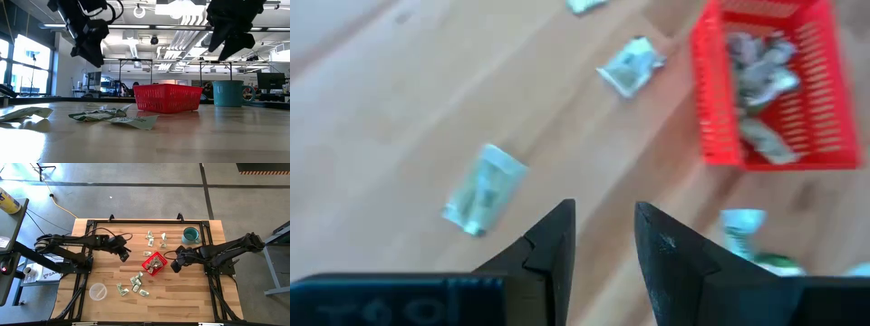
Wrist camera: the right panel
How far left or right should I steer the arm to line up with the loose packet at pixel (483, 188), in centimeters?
Left 8.3 centimeters.
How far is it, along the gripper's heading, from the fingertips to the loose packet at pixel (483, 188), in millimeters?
Roughly 100 millimeters.
